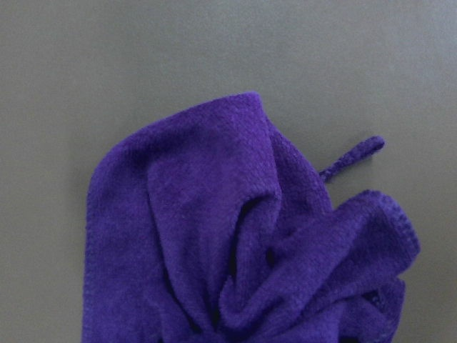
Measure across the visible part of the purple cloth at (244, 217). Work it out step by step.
Physical size: about 13.1 cm
Edge pixels: (86, 217), (406, 217)
Apparent size = 406 - 86 = 320 px
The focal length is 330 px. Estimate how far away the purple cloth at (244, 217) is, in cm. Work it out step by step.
Depth = focal length * physical size / apparent size = 330 * 13.1 / 320 = 13.5 cm
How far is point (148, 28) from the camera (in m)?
0.165
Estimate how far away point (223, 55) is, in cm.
16.7
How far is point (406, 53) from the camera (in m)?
0.174
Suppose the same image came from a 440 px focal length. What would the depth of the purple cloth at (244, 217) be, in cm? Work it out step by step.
Depth = focal length * physical size / apparent size = 440 * 13.1 / 320 = 18.0 cm
